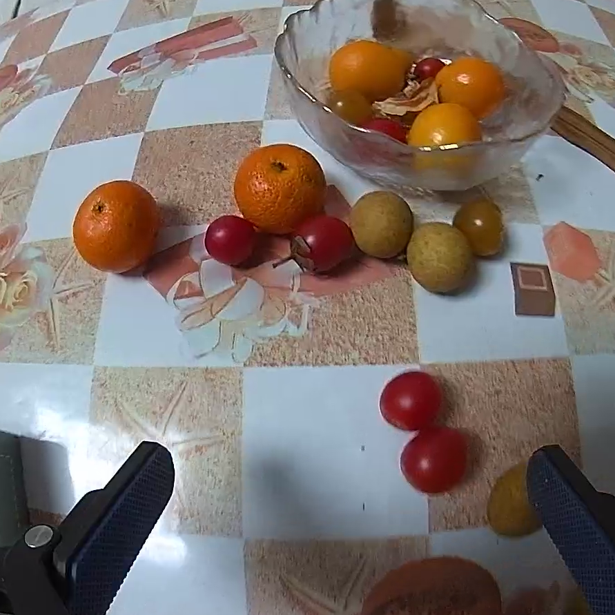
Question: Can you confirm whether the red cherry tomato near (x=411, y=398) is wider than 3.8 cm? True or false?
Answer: false

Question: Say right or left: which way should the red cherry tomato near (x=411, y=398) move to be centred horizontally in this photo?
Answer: left

